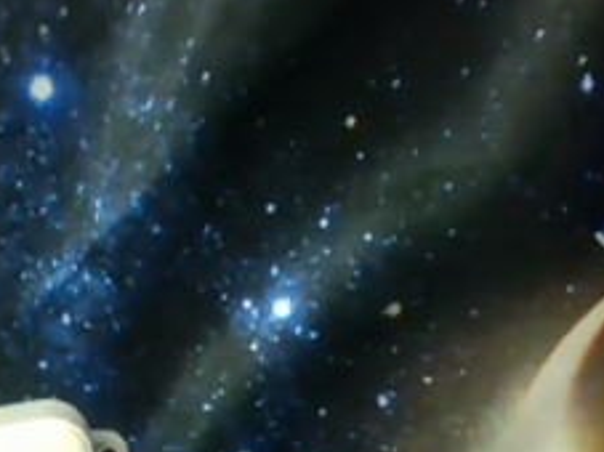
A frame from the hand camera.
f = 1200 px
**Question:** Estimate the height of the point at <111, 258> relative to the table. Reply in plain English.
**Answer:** Its height is 0.0 in.

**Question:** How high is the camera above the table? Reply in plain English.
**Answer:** It's 11.0 in up.

